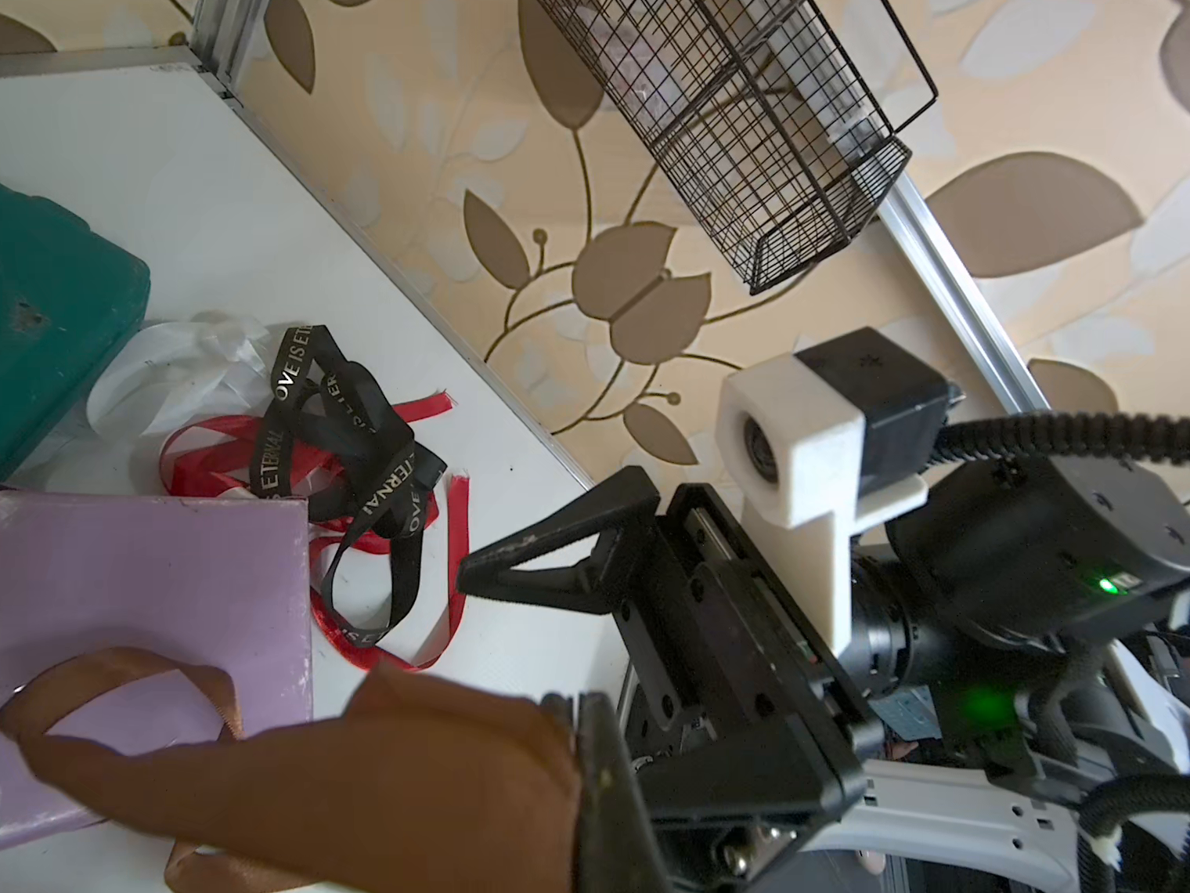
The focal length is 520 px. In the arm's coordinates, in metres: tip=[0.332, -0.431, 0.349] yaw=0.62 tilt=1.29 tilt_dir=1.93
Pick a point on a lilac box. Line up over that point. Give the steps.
Lilac box: at (179, 578)
Where the gripper would land: (164, 852)
Offset right in the image ≈ -0.055 m (measured parallel to the ground, though from here the point appears right of the landing spot)
Offset up in the image ≈ 0.096 m
Image right, in the arm's axes = (cos(yaw), sin(yaw)) = (cos(0.62), sin(0.62)) = (0.814, 0.581)
Image up, in the arm's axes = (-sin(yaw), cos(yaw)) = (-0.581, 0.814)
Move = offset right × image right + offset up × image up = -0.055 × (0.814, 0.581) + 0.096 × (-0.581, 0.814) = (-0.101, 0.046) m
Goal = tip + move = (0.332, -0.431) + (-0.101, 0.046) = (0.231, -0.385) m
Distance to move = √((-0.101)² + 0.046²) = 0.111 m
Lined up already (within 0.02 m)? 0.111 ≥ 0.02, so no
